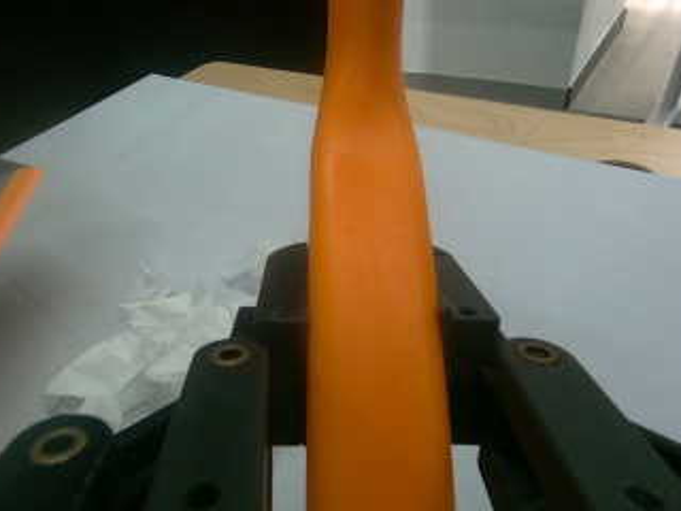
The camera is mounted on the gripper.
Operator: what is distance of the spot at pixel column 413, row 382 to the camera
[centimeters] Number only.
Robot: 7
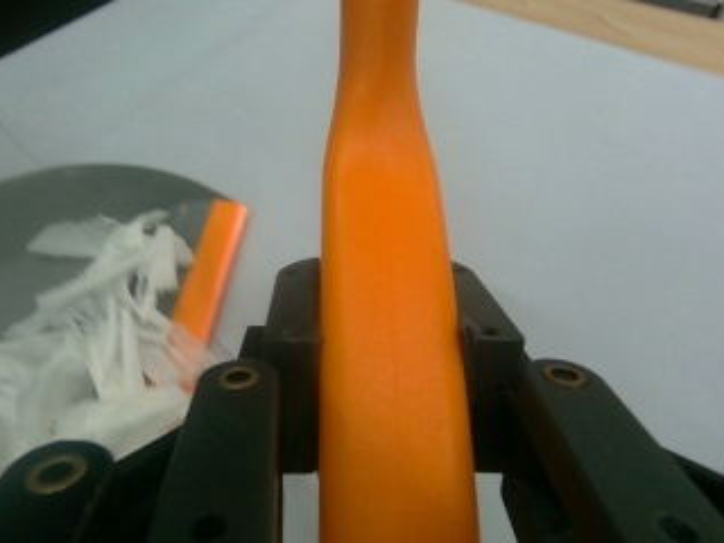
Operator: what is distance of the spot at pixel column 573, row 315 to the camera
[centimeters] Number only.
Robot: 21
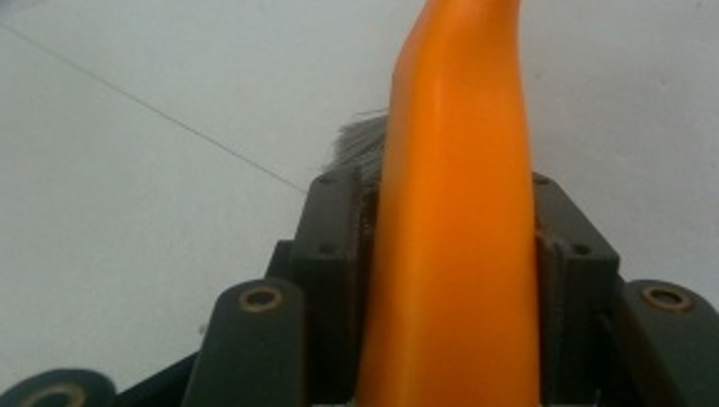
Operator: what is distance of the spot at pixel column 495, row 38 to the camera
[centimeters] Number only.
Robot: 10
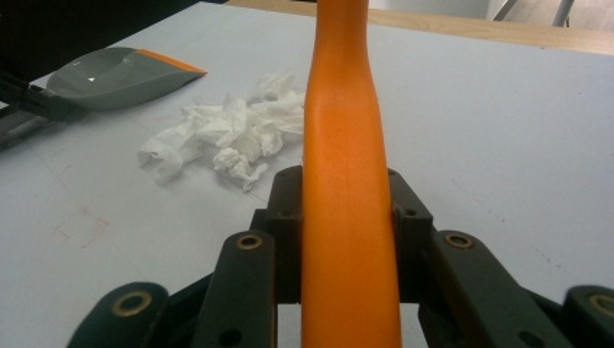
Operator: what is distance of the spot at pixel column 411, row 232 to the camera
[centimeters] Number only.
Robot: 8
